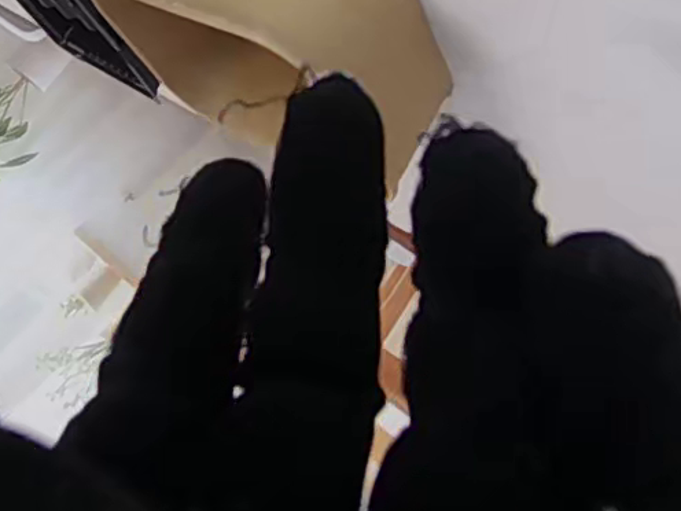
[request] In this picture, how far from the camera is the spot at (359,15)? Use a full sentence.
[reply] The estimated depth of the spot at (359,15) from the camera is 264 mm.
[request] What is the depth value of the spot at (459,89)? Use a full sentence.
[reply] Measured from the camera, the spot at (459,89) is 312 mm away.
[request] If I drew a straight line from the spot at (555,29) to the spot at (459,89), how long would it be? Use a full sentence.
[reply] As the crow flies, the spot at (555,29) to the spot at (459,89) is 70 mm.
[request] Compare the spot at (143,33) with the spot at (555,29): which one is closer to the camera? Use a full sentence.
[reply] Between the spot at (143,33) and the spot at (555,29), the lens is nearest to the spot at (555,29).
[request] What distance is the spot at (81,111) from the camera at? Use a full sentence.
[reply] From the viewpoint of this photo, the spot at (81,111) is 842 mm away.
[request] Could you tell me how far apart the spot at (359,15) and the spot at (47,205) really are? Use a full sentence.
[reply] The distance separating the spot at (359,15) and the spot at (47,205) is roughly 620 mm.
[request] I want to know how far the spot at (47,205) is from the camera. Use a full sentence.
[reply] The range from the camera to the spot at (47,205) is 789 mm.
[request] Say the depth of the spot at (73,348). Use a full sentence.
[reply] The distance between the camera and the spot at (73,348) comes out to 693 mm.
